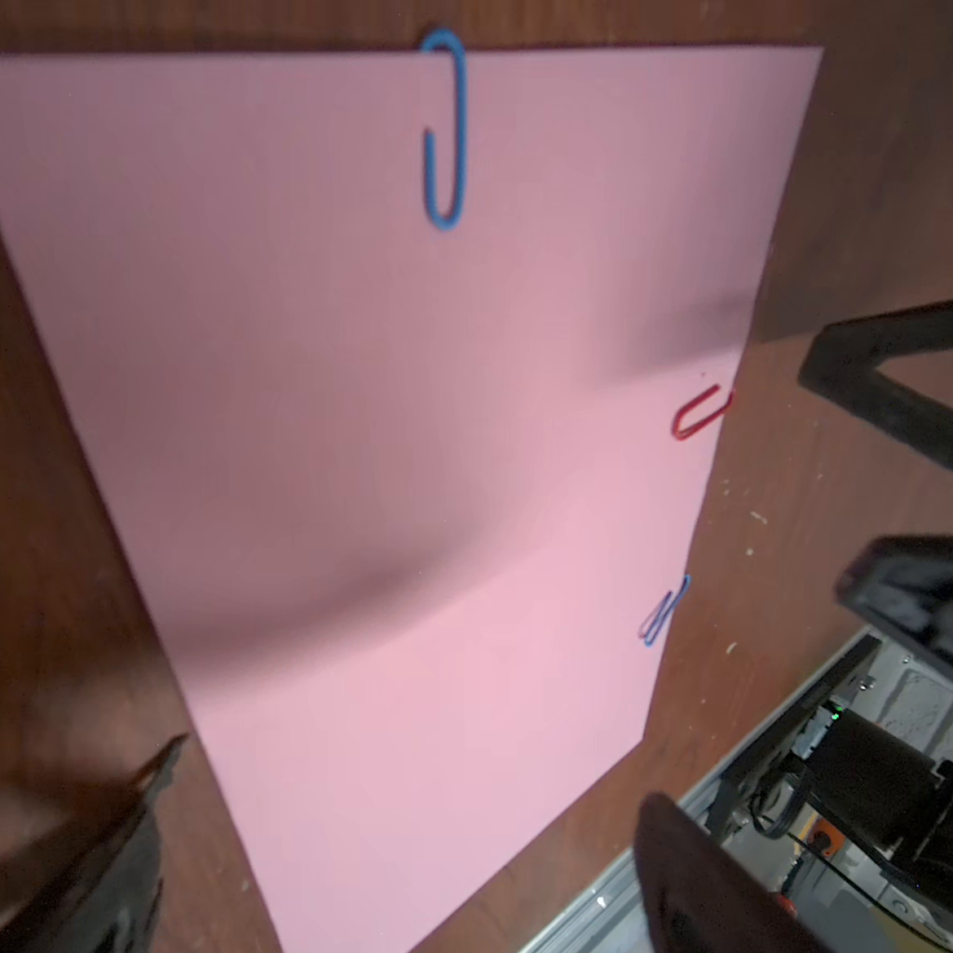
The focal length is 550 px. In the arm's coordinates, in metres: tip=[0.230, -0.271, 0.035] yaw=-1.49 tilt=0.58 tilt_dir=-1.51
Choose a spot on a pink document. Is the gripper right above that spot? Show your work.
Pink document: at (372, 405)
Where the gripper would land: (338, 720)
Offset right in the picture ≈ 0.009 m
Offset up in the picture ≈ 0.061 m
Picture right, in the arm's axes = (cos(yaw), sin(yaw)) = (cos(-1.49), sin(-1.49)) = (0.081, -0.997)
Picture up, in the arm's axes = (-sin(yaw), cos(yaw)) = (0.997, 0.081)
Move = offset right × picture right + offset up × picture up = 0.009 × (0.081, -0.997) + 0.061 × (0.997, 0.081) = (0.062, -0.004) m
Goal = tip + move = (0.230, -0.271) + (0.062, -0.004) = (0.292, -0.275) m
Length of the move = √(0.062² + (-0.004)²) = 0.062 m
Lined up (within 0.02 m)? 0.062 ≥ 0.02, so no
